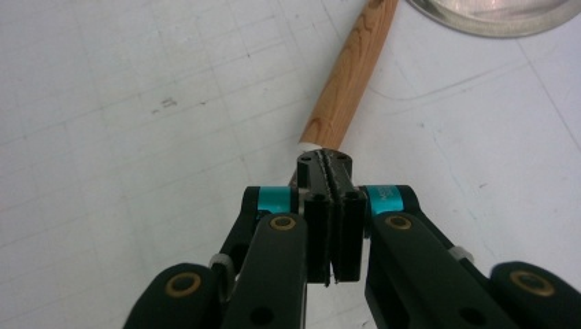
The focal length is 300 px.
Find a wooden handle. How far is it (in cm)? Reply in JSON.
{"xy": [350, 76], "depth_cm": 15.2}
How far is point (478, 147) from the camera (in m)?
0.165
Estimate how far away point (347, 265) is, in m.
0.076
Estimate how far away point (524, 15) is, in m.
0.173
